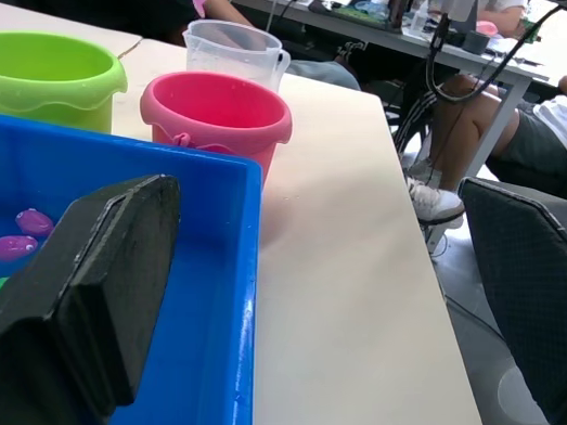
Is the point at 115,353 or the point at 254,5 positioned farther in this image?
the point at 254,5

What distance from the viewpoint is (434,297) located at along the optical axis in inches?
13.28

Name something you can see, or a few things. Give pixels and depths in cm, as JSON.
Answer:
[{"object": "seated person", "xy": [559, 115], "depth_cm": 128.9}]

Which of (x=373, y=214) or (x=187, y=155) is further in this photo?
(x=373, y=214)

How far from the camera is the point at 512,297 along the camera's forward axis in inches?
3.02

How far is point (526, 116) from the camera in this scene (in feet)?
4.154

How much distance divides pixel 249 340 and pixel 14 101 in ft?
0.778

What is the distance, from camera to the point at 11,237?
0.878ft

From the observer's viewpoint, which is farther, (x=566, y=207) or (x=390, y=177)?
(x=390, y=177)

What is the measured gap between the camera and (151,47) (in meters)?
0.645

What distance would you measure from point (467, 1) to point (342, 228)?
0.206 m

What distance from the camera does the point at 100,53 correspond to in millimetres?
346

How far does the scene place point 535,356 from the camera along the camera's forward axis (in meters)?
0.071

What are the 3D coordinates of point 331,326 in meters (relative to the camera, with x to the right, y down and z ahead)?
(0.033, 0.078, 0.290)

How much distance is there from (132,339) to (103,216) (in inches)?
0.81

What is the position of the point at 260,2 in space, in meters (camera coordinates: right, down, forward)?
(-0.059, -0.537, 1.086)

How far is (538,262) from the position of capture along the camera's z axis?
2.73 inches

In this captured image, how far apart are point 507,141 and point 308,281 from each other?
1.204 metres
